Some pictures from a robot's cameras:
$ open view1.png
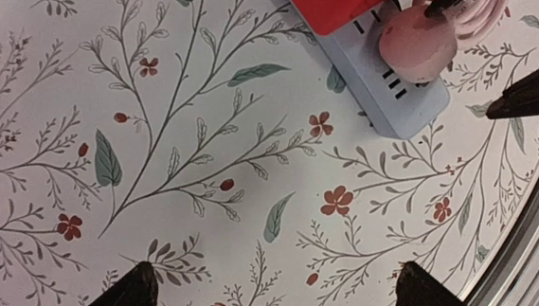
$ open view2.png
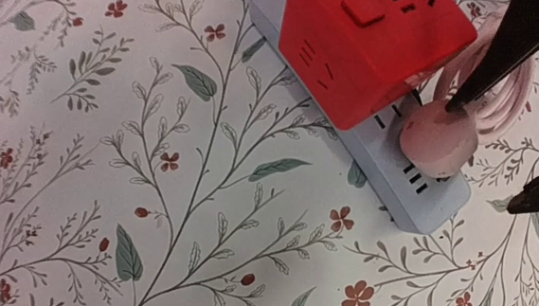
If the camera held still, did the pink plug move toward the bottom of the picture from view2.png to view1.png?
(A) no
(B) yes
A
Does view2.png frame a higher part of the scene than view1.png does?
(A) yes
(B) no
A
